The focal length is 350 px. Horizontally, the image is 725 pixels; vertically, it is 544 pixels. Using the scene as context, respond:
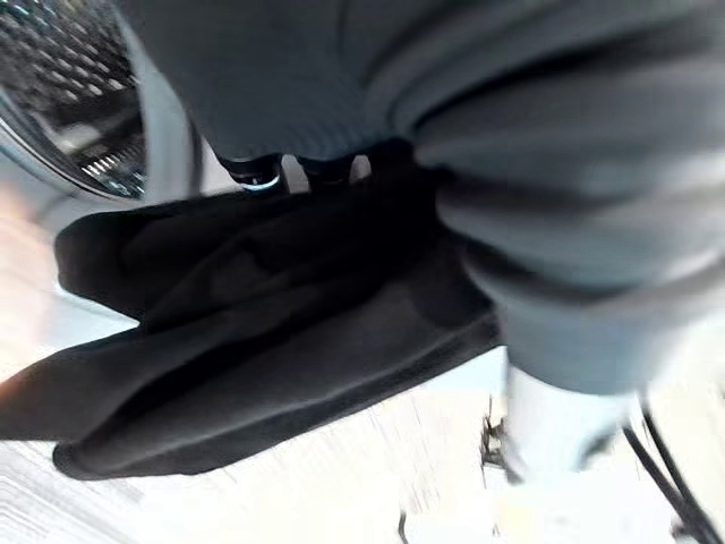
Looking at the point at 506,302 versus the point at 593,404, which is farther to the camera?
the point at 593,404

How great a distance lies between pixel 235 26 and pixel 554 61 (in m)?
0.06

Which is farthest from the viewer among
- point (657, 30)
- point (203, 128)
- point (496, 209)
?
point (203, 128)

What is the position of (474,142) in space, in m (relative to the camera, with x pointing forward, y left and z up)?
(0.064, -0.019, 0.027)

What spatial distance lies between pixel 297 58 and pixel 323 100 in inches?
0.45

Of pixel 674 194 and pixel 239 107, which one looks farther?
pixel 239 107

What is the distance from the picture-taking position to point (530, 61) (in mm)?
53

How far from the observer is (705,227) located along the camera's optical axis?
64 millimetres

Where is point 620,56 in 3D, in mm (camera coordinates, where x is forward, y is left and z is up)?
(49, -34, 33)

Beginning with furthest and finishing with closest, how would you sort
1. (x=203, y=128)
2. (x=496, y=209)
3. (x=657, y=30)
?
(x=203, y=128) > (x=496, y=209) > (x=657, y=30)

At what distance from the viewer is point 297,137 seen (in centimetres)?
9.9

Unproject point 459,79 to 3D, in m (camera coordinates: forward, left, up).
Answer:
(0.060, -0.015, 0.036)

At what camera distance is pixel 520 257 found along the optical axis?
0.241ft

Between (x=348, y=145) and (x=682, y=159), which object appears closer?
(x=682, y=159)

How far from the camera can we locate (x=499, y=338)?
143mm

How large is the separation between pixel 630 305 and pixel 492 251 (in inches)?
1.15

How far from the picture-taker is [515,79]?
0.06 meters

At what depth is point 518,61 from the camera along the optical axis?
0.05 meters

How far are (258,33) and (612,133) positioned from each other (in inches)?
2.77

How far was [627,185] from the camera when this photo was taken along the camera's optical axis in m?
0.06

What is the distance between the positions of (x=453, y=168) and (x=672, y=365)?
0.10 metres

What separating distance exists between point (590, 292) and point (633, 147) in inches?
1.19

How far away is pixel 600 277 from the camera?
0.07 meters
